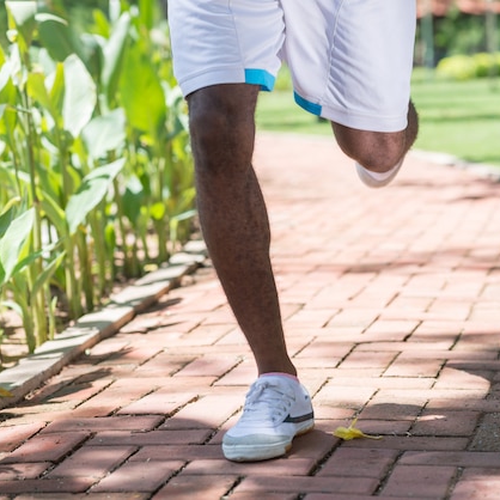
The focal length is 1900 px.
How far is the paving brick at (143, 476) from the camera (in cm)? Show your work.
Endpoints: (91, 489), (184, 463)
Real span: about 21.1 cm
Span in pixels = sqrt((184 - 91)^2 + (489 - 463)^2) = 97 px
Distance from the camera = focal length * real span / span in pixels = 1900 * 21.1 / 97 = 413.3 cm
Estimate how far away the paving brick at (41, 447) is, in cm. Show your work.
Endpoints: (2, 460), (89, 433)
Real span: about 21.6 cm
Span in pixels = sqrt((89 - 2)^2 + (460 - 433)^2) = 91 px
Distance from the camera = focal length * real span / span in pixels = 1900 * 21.6 / 91 = 451.0 cm
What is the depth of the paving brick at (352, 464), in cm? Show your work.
Endpoints: (316, 475), (397, 451)
Real span: about 18.4 cm
Span in pixels = sqrt((397 - 316)^2 + (475 - 451)^2) = 84 px
Distance from the camera = focal length * real span / span in pixels = 1900 * 18.4 / 84 = 416.2 cm
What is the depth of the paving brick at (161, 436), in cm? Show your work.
Endpoints: (87, 441), (219, 437)
Real span: about 31.7 cm
Span in pixels = sqrt((219 - 87)^2 + (441 - 437)^2) = 132 px
Distance from the camera = focal length * real span / span in pixels = 1900 * 31.7 / 132 = 456.3 cm
